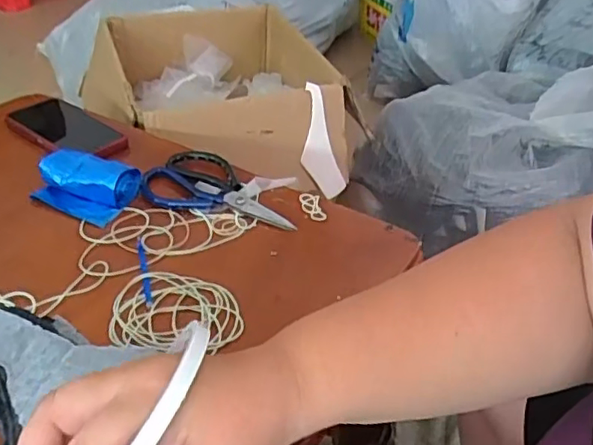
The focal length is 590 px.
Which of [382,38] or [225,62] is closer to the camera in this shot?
[225,62]

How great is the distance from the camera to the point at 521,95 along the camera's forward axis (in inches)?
54.19

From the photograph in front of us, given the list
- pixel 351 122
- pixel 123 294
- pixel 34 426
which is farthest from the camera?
pixel 351 122

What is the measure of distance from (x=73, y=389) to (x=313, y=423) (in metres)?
0.12

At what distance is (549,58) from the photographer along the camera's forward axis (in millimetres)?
1396

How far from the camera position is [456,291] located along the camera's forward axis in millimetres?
312

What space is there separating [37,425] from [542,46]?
4.706 ft

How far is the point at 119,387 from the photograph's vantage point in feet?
0.90

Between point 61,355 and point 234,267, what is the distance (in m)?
0.22

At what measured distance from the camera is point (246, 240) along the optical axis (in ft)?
1.99

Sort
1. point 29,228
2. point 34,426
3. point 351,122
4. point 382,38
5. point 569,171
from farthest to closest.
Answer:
point 382,38
point 351,122
point 569,171
point 29,228
point 34,426

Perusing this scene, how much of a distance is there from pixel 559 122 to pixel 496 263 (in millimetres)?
802

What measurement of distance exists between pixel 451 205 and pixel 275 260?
479 millimetres

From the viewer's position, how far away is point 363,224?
624 mm

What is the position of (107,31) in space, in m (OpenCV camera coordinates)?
(-0.337, -0.340, 1.060)

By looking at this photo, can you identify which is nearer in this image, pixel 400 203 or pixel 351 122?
pixel 400 203

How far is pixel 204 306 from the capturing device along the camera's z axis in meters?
0.53

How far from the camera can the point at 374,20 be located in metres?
2.18

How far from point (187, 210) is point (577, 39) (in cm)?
112.7

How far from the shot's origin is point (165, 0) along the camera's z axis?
146.8cm

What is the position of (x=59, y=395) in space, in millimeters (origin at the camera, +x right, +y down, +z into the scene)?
(-110, 81, 278)

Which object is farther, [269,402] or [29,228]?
[29,228]

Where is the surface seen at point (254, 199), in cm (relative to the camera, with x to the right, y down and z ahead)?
(-4.7, -2.6, 66.5)
